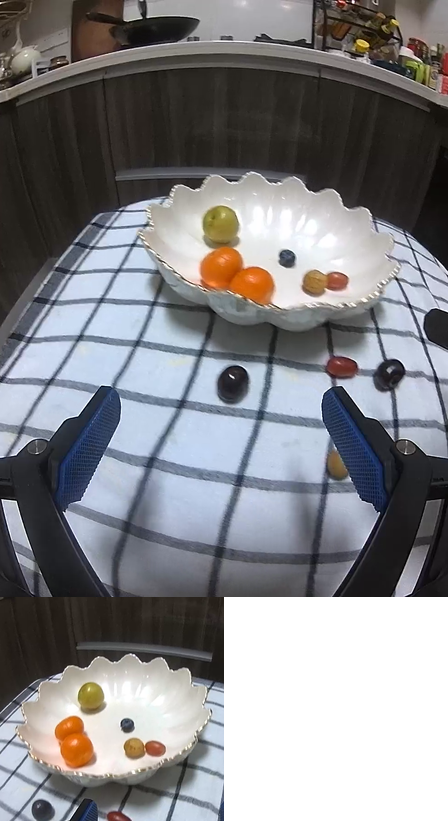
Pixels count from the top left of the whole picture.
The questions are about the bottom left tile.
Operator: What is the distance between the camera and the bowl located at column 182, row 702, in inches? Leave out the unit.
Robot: 12.5
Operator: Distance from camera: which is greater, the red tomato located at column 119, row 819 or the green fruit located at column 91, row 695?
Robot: green fruit
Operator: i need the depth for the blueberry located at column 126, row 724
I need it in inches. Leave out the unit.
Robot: 12.3
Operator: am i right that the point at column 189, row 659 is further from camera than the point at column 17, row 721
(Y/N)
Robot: Y
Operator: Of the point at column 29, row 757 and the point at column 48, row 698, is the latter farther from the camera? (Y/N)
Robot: Y
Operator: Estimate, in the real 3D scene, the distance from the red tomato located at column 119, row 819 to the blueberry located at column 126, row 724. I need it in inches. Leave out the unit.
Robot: 5.9
